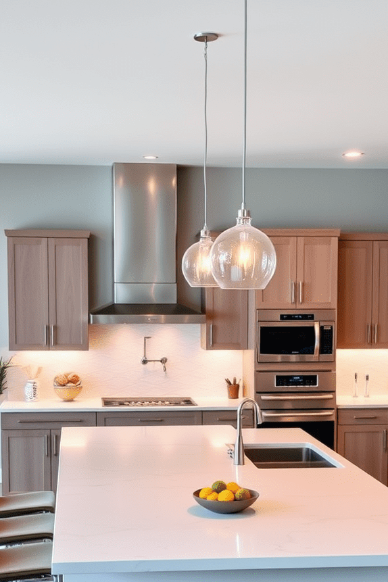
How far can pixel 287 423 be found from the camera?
7212 mm

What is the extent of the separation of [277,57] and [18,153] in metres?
3.47

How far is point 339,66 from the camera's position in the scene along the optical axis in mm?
4501

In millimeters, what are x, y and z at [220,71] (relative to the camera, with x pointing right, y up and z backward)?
(135, 1102, -4627)

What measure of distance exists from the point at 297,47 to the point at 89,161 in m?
3.81

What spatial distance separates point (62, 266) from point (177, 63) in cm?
337

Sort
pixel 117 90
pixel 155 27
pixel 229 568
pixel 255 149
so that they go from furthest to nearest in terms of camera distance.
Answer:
pixel 255 149 → pixel 117 90 → pixel 155 27 → pixel 229 568

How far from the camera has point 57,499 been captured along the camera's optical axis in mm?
3755

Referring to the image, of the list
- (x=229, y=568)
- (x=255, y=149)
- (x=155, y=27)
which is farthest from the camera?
(x=255, y=149)

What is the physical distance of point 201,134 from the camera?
6.38 meters

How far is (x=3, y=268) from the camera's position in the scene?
793 cm

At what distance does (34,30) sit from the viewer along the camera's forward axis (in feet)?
13.1

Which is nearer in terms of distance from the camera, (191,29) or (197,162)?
(191,29)

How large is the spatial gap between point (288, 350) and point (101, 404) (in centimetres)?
163

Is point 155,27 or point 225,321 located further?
point 225,321

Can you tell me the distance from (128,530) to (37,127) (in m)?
3.73

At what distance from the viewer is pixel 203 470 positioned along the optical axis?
432 cm

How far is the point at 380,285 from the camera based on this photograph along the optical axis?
25.1 ft

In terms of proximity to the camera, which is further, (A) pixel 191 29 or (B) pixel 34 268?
(B) pixel 34 268

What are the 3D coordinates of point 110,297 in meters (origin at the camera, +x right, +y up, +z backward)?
(-0.73, -0.06, -7.93)

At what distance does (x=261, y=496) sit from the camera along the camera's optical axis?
3752 mm

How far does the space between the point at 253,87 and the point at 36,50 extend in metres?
1.24

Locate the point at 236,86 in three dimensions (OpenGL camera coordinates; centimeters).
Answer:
(23, 110, -495)
